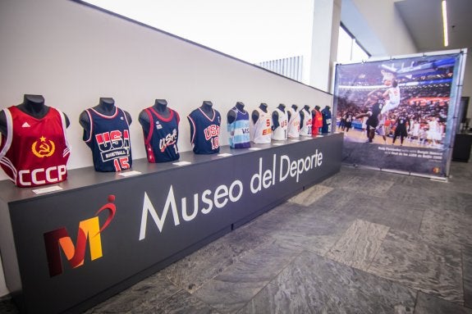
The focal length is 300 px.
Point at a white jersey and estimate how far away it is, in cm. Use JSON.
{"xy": [261, 128], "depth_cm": 473.6}
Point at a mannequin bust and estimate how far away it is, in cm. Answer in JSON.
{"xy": [102, 109], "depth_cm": 284.0}
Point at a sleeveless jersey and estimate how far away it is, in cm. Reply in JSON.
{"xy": [108, 140], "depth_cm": 283.2}
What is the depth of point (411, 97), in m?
6.673
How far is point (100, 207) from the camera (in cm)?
251.6
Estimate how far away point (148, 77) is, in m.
3.471
